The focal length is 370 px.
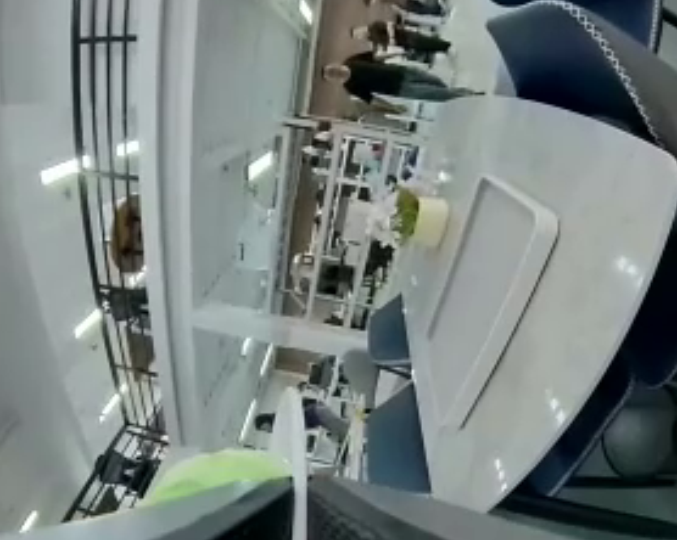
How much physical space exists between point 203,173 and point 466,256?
11.460 feet

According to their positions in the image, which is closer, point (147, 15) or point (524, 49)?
point (524, 49)

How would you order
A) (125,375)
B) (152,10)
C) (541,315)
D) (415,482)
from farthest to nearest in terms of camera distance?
(125,375) > (152,10) > (415,482) > (541,315)

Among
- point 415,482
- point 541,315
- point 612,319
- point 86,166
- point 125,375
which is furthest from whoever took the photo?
point 125,375

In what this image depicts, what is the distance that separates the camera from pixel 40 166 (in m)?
3.842

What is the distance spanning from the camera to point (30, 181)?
387.5cm

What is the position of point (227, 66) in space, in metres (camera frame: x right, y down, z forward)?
(-1.171, -2.249, 3.694)

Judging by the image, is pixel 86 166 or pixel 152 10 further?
pixel 86 166

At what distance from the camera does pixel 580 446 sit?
67.7 cm

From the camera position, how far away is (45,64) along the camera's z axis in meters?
3.017

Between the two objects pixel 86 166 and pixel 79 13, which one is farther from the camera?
pixel 86 166

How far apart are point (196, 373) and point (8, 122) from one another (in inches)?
155.17

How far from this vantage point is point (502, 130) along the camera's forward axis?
0.687m

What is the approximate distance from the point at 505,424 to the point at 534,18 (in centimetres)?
54.7

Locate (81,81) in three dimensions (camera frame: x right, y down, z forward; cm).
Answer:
(-254.5, -198.0, 304.7)

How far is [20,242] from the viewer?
3.963m

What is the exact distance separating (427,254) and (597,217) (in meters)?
0.750

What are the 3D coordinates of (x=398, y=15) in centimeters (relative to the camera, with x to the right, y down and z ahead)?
(112.3, -457.5, 600.1)

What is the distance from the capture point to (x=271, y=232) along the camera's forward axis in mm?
3637

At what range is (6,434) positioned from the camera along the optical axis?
412.0 centimetres

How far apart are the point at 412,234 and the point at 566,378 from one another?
0.657m

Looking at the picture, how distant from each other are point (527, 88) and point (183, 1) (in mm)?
3180

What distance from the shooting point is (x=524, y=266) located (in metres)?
0.479
